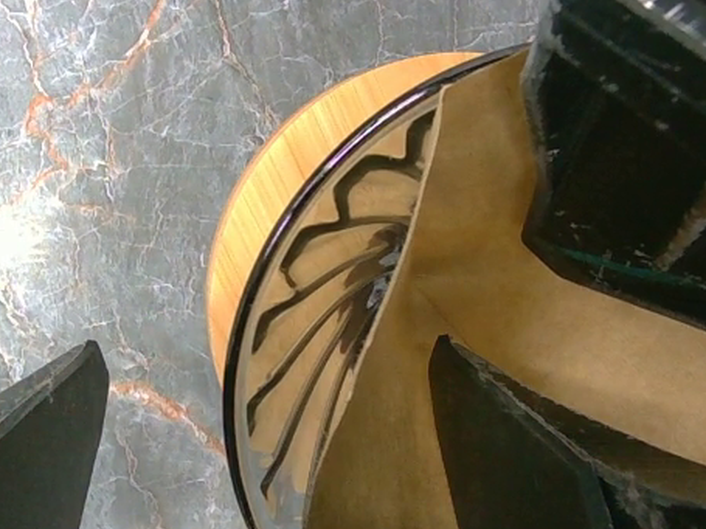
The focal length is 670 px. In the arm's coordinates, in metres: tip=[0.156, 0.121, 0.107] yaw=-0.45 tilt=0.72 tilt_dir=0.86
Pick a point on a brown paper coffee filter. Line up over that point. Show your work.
Brown paper coffee filter: at (627, 365)
Going straight down, the gripper lands at: (267, 356)
Offset right in the picture ~ 0.072 m
Offset up in the picture ~ 0.002 m
Picture right, in the arm's axes = (cos(yaw), sin(yaw)) = (cos(-0.45), sin(-0.45)) = (0.900, -0.435)
Picture up, in the arm's axes = (-sin(yaw), cos(yaw)) = (0.435, 0.900)
Move = offset right * picture right + offset up * picture up = 0.072 * (0.900, -0.435) + 0.002 * (0.435, 0.900) = (0.066, -0.030) m
New position = tip + move = (0.156, 0.121) + (0.066, -0.030) = (0.222, 0.091) m
Length of the move = sqrt(0.066**2 + (-0.030)**2) = 0.072 m
Lined up before the move (within 0.02 m)? 0.072 >= 0.02, so no
